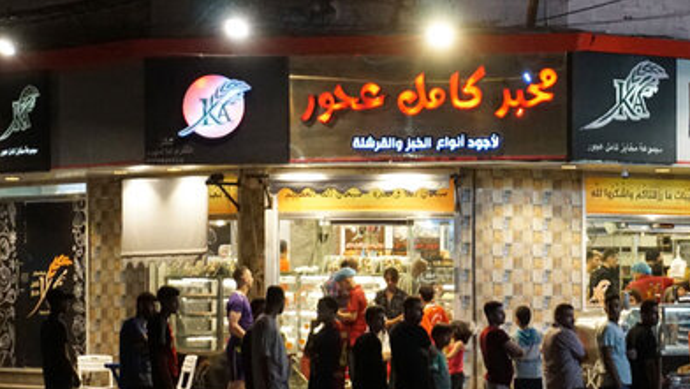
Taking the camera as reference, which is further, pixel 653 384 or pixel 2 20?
pixel 2 20

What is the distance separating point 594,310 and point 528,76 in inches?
135

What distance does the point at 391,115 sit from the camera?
70.4 feet

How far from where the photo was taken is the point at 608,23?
71.3 ft

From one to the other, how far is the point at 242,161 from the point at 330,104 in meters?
1.44

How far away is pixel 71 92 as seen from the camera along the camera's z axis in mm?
23492

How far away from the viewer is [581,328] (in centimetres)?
1976

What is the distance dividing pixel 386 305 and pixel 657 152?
4.36 meters

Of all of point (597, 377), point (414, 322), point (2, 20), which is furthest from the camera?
point (2, 20)

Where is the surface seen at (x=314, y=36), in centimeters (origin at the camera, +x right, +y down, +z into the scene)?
(-42, -221, 2200)

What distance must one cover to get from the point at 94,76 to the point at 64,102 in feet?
2.32

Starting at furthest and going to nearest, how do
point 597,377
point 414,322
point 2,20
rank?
point 2,20
point 597,377
point 414,322

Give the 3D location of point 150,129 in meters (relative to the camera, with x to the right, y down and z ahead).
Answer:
(-2.72, -0.91, 22.25)

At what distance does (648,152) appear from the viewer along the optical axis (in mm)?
21560

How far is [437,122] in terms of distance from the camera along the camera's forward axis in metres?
21.3

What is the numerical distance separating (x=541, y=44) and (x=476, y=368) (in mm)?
4544

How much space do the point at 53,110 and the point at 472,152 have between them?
6.56m

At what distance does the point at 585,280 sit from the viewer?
21915mm

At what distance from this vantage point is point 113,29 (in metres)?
23.4

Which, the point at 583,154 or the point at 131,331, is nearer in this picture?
the point at 131,331

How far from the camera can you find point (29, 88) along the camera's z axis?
2397cm

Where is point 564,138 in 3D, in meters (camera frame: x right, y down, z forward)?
(2.97, -0.77, 21.11)
